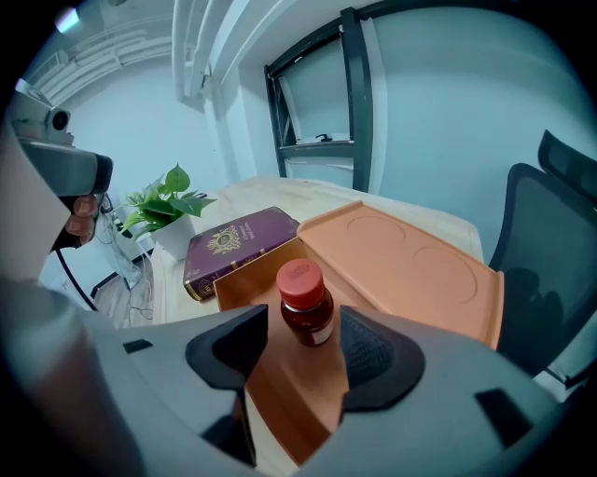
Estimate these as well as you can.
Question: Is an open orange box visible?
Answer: Yes

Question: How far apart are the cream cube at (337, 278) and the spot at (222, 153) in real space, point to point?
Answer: I don't see any cream cube in this image.

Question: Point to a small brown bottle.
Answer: (305, 306)

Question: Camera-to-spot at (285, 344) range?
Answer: The depth is 135 millimetres.

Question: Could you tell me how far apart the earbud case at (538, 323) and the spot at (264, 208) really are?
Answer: No earbud case in view, so I can't say.

